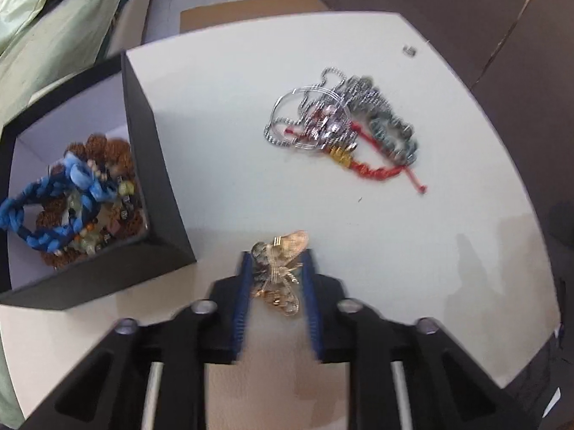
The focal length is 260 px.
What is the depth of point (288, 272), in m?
0.123
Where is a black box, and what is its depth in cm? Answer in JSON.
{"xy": [106, 100], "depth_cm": 13.3}
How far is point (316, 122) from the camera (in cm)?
16.0
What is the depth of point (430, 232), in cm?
13.4
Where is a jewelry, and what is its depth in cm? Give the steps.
Location: (275, 259)
Opposite edges: (272, 304), (280, 236)
Apparent size = √((280 - 272)² + (304 - 236)²) = 68 px
Actual size ≈ 3.4 cm
Distance = focal length · actual size / apparent size = 260 · 3.4 / 68 = 13.0 cm
